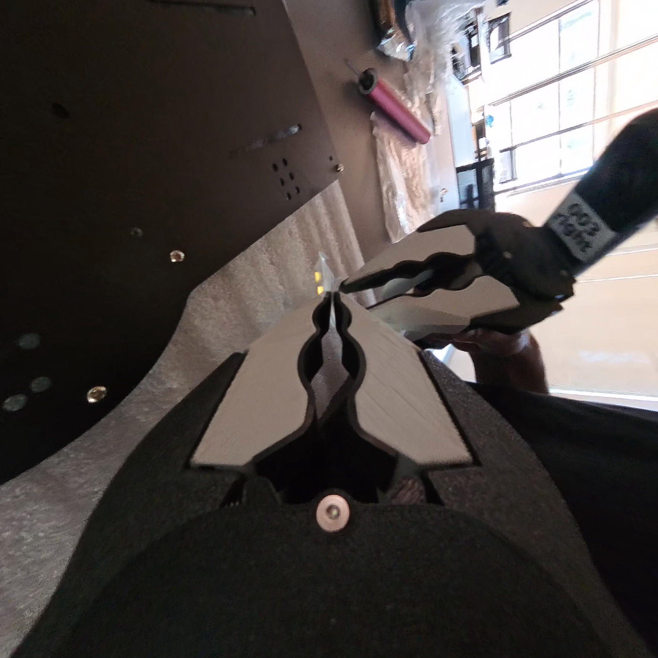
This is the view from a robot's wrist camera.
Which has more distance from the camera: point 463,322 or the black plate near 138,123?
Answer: Point 463,322, I'd say.
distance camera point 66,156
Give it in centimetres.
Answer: Its depth is about 9.3 cm.
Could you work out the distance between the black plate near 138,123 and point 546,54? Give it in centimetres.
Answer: It comes to 678.7 cm.
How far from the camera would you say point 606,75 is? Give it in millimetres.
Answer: I'd estimate 4059 mm.
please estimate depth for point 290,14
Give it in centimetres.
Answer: It's 19.1 cm away.
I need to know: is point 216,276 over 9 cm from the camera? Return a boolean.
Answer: True
